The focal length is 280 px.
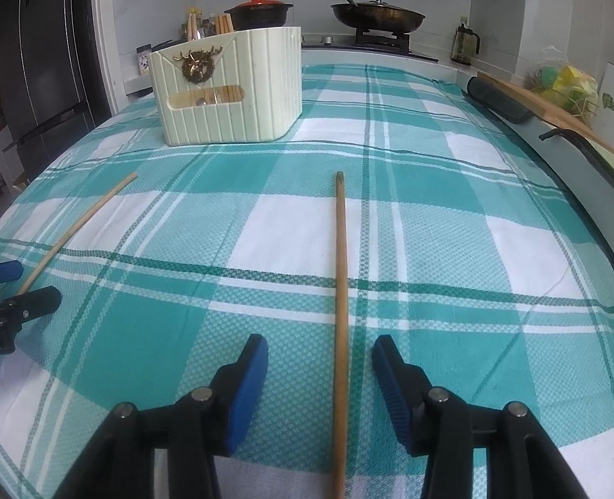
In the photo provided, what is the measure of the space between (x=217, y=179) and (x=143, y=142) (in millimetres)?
201

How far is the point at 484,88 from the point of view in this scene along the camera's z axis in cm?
40.8

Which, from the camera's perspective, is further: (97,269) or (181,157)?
(181,157)

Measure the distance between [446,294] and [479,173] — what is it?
173 millimetres

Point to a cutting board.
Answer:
(543, 104)

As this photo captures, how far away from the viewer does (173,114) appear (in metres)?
0.263

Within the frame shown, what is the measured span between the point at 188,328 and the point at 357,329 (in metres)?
0.086

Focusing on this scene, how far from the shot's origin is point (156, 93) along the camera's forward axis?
24.5 cm

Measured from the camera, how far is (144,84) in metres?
0.673

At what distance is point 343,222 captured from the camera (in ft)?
0.598

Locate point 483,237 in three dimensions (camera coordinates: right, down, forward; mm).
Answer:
(126, -11, 171)

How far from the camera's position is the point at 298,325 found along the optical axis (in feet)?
0.429

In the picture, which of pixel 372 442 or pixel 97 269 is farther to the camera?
pixel 97 269

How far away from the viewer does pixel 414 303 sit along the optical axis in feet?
0.449

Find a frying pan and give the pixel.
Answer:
(378, 12)

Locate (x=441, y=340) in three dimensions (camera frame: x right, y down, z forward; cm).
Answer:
(6.6, 4.4, 12.0)

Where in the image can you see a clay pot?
(258,12)

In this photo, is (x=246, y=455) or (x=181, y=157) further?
(x=181, y=157)

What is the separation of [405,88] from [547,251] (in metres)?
0.473

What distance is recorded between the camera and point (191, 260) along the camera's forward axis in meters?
0.162
